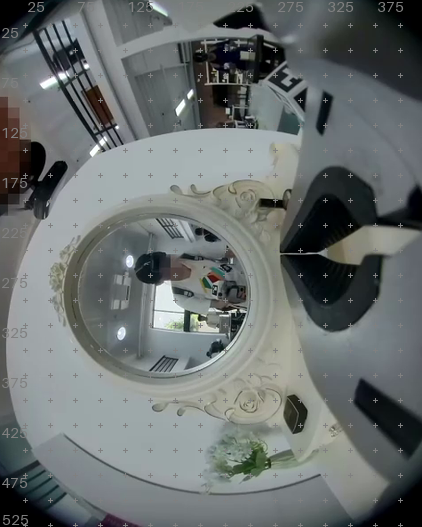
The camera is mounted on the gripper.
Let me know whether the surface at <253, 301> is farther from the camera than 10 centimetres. yep
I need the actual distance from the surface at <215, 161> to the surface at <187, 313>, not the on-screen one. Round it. 52 centimetres
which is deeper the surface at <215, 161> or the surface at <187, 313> the surface at <215, 161>
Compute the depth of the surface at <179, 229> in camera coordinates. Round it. 37 centimetres
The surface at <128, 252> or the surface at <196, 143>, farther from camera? the surface at <196, 143>
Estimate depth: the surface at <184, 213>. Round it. 35 centimetres
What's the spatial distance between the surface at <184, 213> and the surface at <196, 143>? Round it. 45 centimetres
